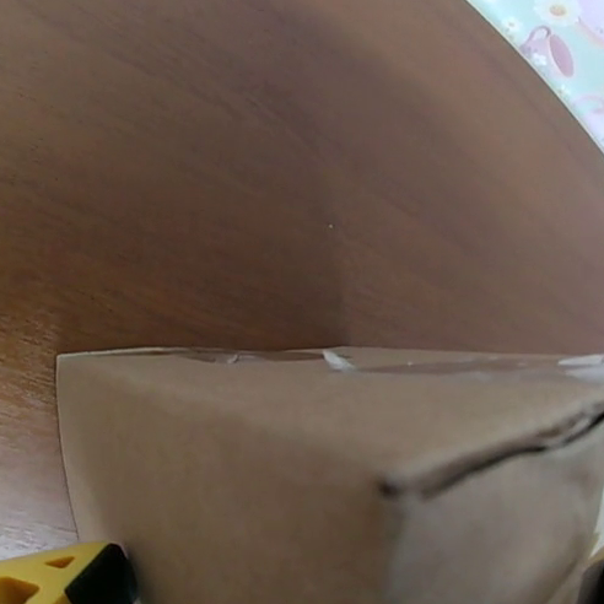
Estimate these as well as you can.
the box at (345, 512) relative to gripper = 0.004 m left, 0.044 m up, 0.023 m back
